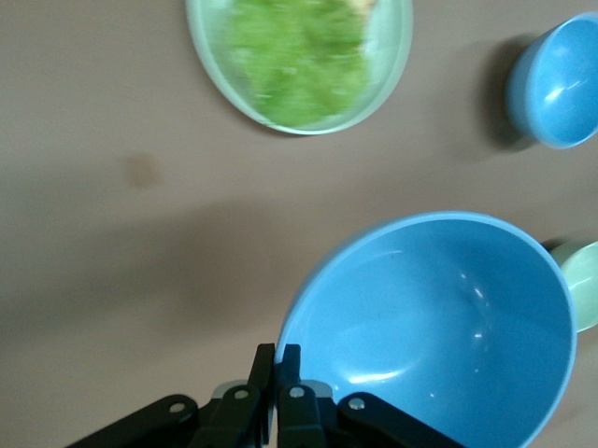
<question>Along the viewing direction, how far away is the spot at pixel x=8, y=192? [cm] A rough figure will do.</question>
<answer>29 cm from the camera.</answer>
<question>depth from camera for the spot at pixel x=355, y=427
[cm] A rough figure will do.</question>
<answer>It's 10 cm away.</answer>
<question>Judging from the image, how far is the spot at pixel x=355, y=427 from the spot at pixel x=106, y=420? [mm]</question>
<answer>About 370 mm, straight-line.</answer>
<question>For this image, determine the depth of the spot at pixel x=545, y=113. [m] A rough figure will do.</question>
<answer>I'd estimate 0.43 m.</answer>
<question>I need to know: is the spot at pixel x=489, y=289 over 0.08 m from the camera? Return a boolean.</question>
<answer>True</answer>
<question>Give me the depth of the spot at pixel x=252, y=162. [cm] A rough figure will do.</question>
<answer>Looks like 35 cm.</answer>
